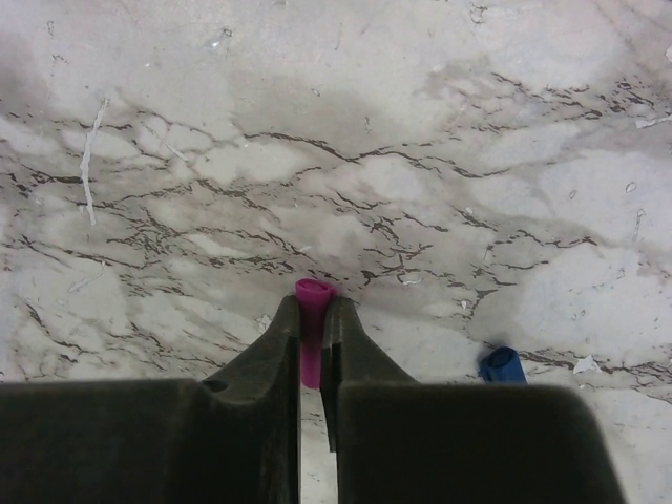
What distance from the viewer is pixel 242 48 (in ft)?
0.40

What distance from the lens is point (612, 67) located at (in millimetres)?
122

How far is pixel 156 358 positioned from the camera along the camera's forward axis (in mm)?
162

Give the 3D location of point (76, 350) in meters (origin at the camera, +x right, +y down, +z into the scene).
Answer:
(-0.104, 0.038, 0.162)

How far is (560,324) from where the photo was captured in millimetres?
153

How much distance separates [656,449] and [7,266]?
0.880ft

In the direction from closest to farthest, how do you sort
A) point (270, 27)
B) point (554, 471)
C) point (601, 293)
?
1. point (554, 471)
2. point (270, 27)
3. point (601, 293)

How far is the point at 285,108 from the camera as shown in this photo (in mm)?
128

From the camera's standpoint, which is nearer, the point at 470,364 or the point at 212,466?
the point at 212,466

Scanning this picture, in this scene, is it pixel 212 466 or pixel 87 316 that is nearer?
pixel 212 466

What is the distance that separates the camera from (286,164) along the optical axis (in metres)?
0.13

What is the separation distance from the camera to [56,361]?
0.539 feet

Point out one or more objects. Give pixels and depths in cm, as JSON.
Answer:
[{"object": "blue cap", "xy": [503, 363], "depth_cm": 14.9}, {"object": "marble tabletop", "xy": [420, 158], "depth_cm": 13.2}, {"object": "magenta cap", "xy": [313, 295], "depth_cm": 14.0}]

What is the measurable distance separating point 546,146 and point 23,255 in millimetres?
184

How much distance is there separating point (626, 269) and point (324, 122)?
11.6cm

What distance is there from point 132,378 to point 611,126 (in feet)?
0.65

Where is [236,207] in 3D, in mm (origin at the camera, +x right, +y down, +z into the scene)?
(-34, -16, 140)

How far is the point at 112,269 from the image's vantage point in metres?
0.15
